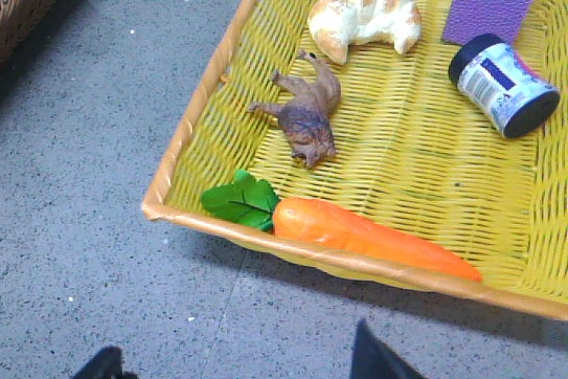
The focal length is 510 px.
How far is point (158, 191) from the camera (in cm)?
33.0
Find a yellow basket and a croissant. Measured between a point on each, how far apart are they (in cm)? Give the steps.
Yellow basket: pixel (425, 166), depth ≈ 40.5 cm
Croissant: pixel (339, 23), depth ≈ 44.6 cm
Difference in the image plane ≈ 14.2 cm
Depth difference = 44.6 - 40.5 = 4.1 cm
Distance = √(difference in the image plane² + depth difference²) = √(14.2² + 4.1²) = 14.8 cm
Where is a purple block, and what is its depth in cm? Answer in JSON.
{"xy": [471, 18], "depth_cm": 44.9}
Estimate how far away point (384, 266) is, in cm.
29.2
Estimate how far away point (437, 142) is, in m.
0.418
